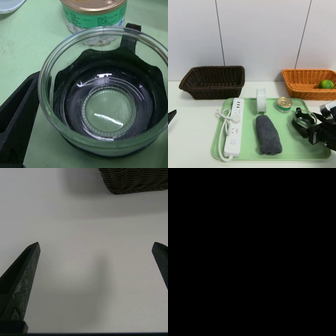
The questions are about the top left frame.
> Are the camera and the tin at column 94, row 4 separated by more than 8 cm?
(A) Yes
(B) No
A
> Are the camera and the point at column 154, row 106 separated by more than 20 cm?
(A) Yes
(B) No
B
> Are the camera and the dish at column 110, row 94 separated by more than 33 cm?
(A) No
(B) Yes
A
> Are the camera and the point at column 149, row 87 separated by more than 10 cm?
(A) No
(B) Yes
B
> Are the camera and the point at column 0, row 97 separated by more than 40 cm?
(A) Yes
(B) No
B
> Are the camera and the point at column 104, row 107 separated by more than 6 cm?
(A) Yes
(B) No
A
